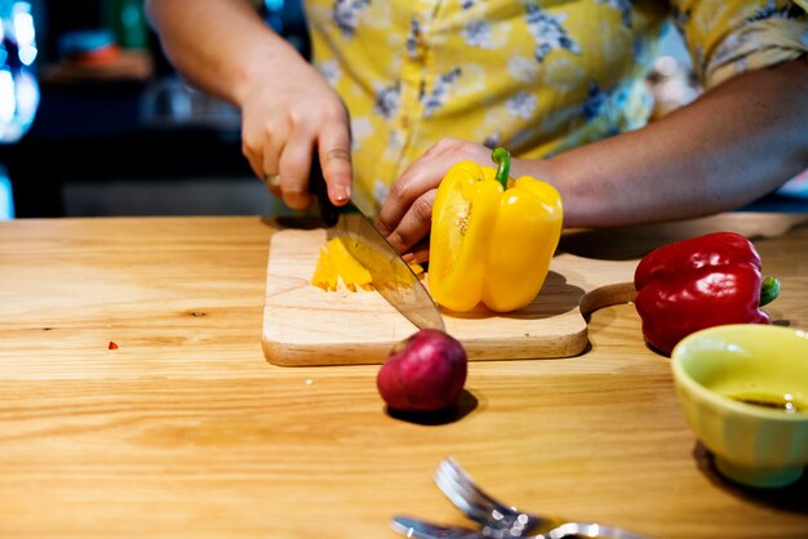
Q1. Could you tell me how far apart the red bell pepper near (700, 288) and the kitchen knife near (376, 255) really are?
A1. 25.1 cm

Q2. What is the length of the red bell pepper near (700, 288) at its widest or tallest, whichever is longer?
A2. 10.2 cm

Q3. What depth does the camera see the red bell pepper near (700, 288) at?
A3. 96.0 cm

